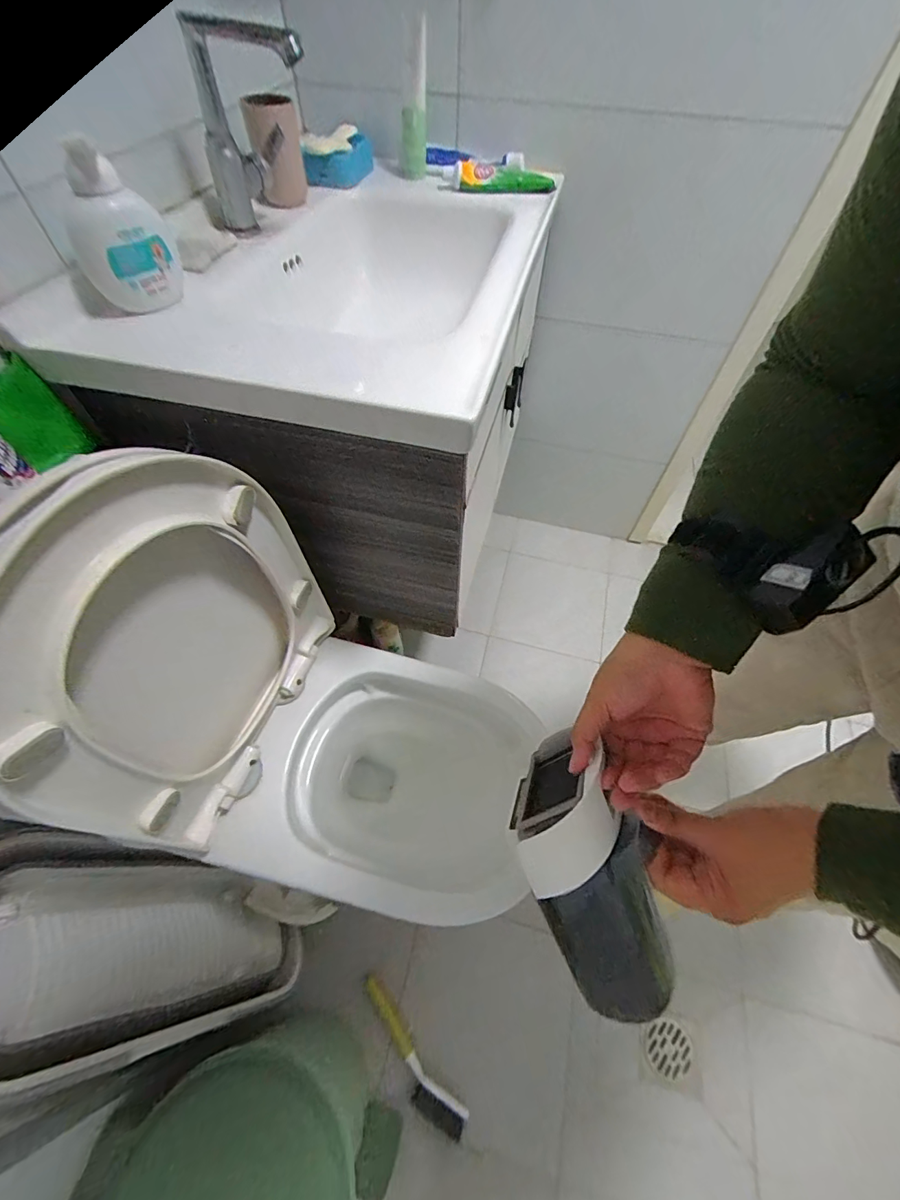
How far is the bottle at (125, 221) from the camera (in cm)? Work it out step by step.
Edge pixels: (63, 144), (182, 299)
True size across the view: about 20.2 cm
Apparent size = sqrt((182 - 63)^2 + (299 - 144)^2) = 195 px
Focal length: about 440 px
Depth = focal length * true size / apparent size = 440 * 20.2 / 195 = 45.6 cm
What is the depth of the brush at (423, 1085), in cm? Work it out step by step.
Edge pixels: (365, 988), (463, 1134)
True size across the view: about 29.8 cm
Apparent size = sqrt((463 - 365)^2 + (1134 - 988)^2) = 176 px
Depth = focal length * true size / apparent size = 440 * 29.8 / 176 = 74.5 cm
